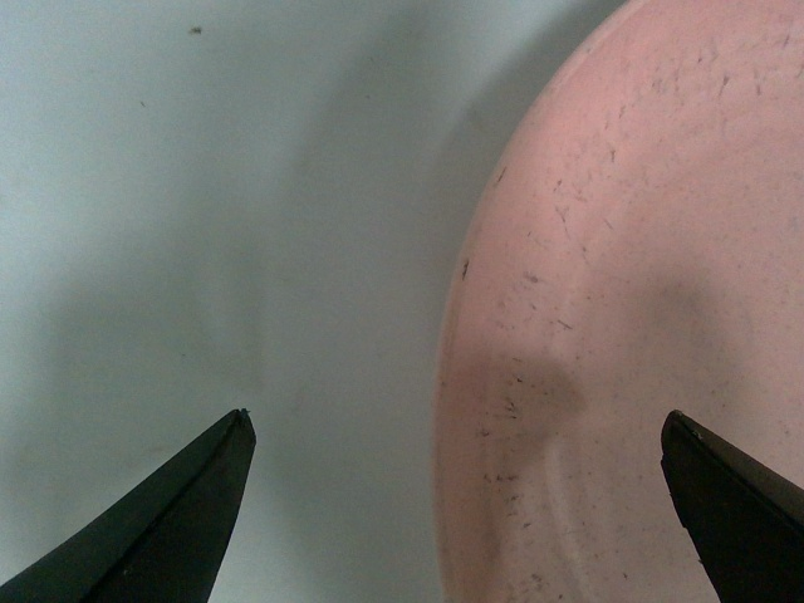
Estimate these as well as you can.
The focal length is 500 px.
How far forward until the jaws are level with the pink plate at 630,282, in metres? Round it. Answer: 0.03
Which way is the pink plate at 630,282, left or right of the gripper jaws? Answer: right
